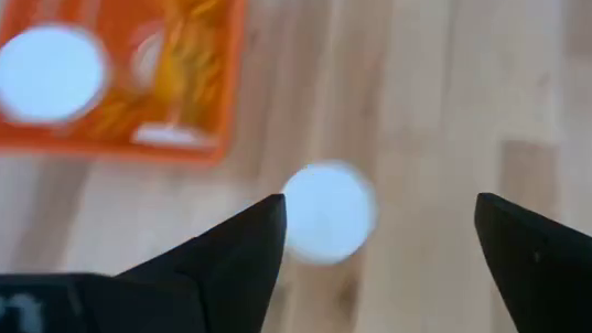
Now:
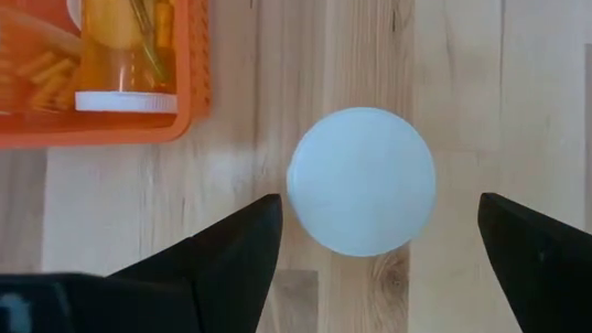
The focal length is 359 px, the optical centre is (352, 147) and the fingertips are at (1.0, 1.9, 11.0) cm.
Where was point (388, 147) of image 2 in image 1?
[344, 194]
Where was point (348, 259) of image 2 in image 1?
[313, 278]
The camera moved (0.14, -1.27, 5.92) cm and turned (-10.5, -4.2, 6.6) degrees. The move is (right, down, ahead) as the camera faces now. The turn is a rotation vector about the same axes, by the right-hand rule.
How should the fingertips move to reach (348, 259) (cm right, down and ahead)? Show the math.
In image 1: (313, 278)
Lens distortion: small
Corrected for the turn = (313, 278) rotated by (10.5, 4.2, -6.6) degrees = (352, 209)
Parallax in y = 209 - 259 = -50 px
Pixels from centre = 209 - 147 = 62 px
Depth = (focal length * move down - pixels from centre * move ahead) / parallax = (359 * (-1.27) - 62 * 5.92) / (-50) = (-455.93 - 367.04) / (-50) = -822.97 / (-50) = 16.5 cm
Right of the camera = (x - centre x) * depth / focal length = (348 - 352) * 16.5 / 359 = -0.2 cm
Down from the camera = (y - centre y) * depth / focal length = (259 - 147) * 16.5 / 359 = 5.1 cm
Offset = (right, down, depth) - fingertips = (-0.2, 5.1, 16.5) - (1.0, 1.9, 11.0) = (-1.2, 3.2, 5.5) cm
Is that point where the fingertips would close? no
